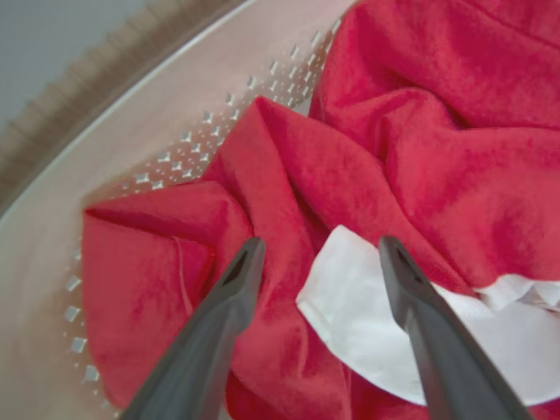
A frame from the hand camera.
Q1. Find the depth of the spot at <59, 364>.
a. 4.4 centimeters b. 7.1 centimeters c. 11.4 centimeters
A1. c.

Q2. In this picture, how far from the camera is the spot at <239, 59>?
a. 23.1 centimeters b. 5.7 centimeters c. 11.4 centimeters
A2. c.

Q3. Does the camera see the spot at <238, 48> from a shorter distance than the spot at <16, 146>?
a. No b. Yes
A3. a.

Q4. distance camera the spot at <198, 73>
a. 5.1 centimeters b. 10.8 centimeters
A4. b.

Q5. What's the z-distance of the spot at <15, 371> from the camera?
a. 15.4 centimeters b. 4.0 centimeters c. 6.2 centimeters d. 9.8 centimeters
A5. d.

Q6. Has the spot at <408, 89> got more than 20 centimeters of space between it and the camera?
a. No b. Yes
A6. a.

